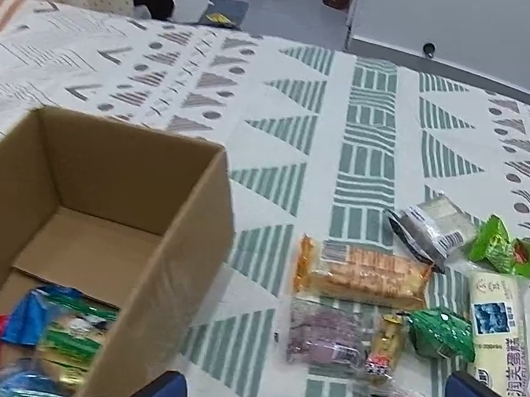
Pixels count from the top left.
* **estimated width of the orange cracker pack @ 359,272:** 4.3 centimetres.
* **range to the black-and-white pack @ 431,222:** 36.2 centimetres.
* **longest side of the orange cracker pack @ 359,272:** 9.7 centimetres.
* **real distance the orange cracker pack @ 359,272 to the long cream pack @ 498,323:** 11.1 centimetres.
